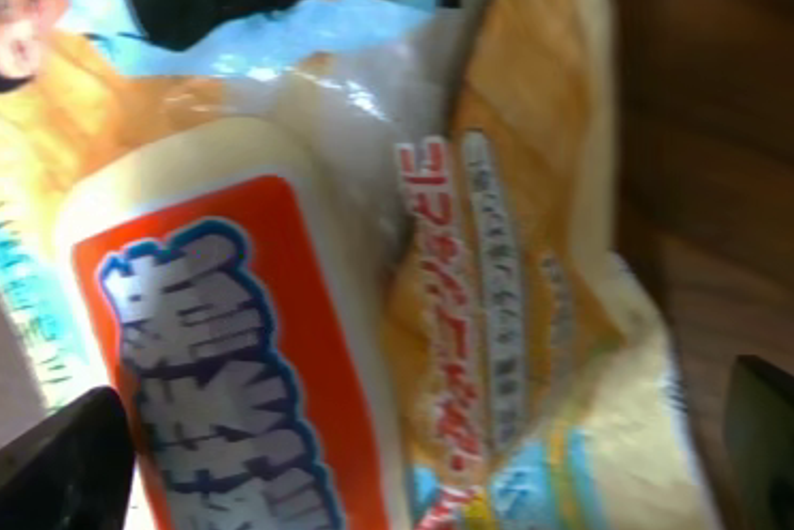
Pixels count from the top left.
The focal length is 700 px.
Prompt: From the wrist cam's point of view, where is the packet at pixel (259,60) relative to the gripper's aim, horizontally and vertically? (Unit: inches)
Response: 0.7 left and 2.0 up

Prompt: How far past the fingertips, in the pointing direction, is the packet at pixel (259,60)? (Unit: inches)
Response: 0.2

